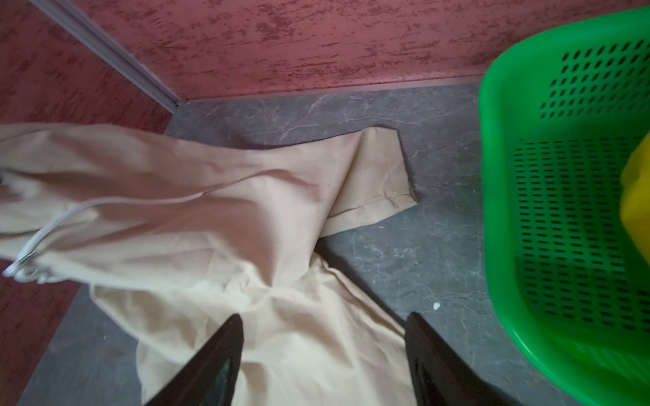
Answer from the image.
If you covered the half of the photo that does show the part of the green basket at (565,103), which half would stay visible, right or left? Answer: left
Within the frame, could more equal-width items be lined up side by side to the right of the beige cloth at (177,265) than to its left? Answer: yes
